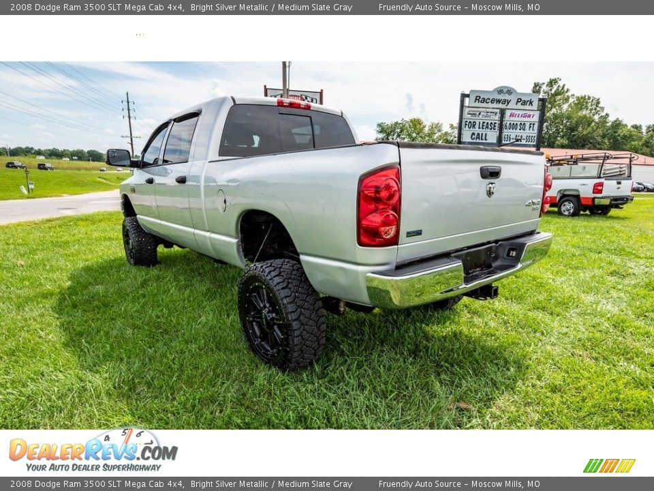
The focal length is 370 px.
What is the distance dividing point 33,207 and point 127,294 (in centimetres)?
1446

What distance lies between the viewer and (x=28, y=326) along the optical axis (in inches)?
125

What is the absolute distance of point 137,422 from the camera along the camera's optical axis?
2061 millimetres

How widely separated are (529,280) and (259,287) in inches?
131

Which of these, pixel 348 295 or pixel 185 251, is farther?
pixel 185 251

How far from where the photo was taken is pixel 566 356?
2.67 metres

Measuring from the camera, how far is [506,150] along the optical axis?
99.3 inches

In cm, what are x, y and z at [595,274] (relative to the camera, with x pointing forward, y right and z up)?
(458, 332, -36)

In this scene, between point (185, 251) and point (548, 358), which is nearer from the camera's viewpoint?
point (548, 358)

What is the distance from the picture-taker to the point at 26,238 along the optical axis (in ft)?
23.2

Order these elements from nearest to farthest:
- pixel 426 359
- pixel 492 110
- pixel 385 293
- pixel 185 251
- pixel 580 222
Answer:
pixel 385 293, pixel 426 359, pixel 185 251, pixel 580 222, pixel 492 110

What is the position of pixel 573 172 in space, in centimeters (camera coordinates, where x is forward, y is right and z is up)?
(1327, 883, 259)

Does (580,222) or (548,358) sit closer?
(548,358)

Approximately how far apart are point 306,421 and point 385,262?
0.99m

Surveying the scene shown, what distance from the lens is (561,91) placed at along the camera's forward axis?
206 feet

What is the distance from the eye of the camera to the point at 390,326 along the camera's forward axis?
120 inches

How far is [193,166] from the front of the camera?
10.7 feet

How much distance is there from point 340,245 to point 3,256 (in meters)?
6.10

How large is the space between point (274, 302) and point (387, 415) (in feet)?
3.09

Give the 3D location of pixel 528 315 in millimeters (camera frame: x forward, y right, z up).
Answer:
(3336, 1811, -628)

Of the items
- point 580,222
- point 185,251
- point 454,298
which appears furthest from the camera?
point 580,222

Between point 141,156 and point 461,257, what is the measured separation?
13.8 feet

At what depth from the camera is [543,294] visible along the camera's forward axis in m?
3.84
